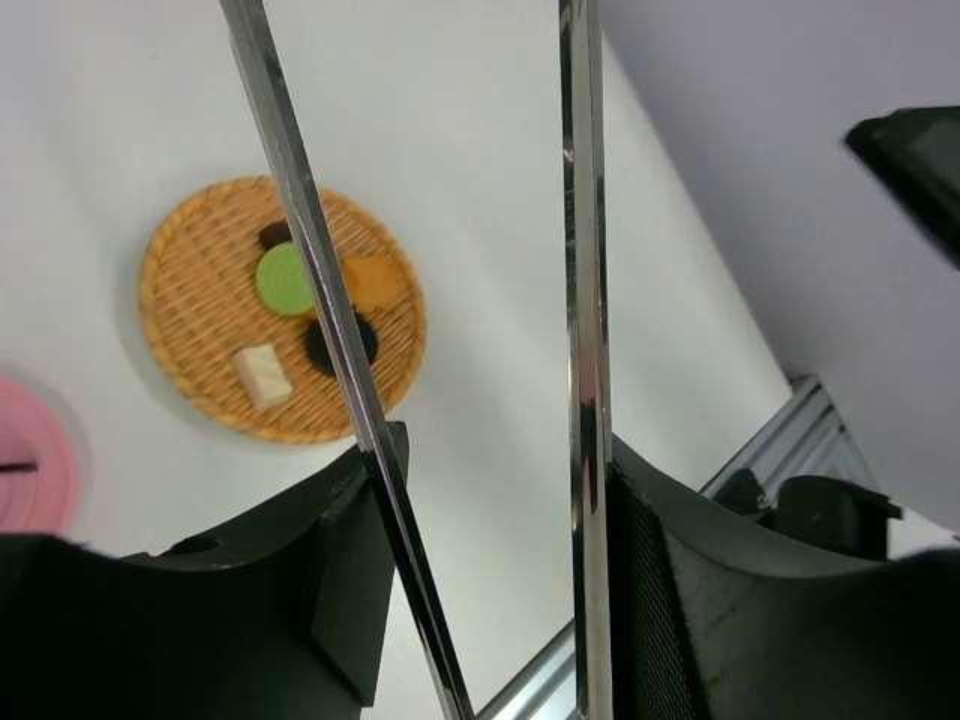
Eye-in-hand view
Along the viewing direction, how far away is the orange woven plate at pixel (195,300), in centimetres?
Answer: 34.6 centimetres
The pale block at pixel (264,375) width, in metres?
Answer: 0.024 metres
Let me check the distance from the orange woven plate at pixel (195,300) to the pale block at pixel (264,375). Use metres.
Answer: 0.062 metres
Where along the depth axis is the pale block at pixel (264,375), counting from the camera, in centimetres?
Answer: 34.0 centimetres
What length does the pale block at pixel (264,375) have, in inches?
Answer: 1.5 inches
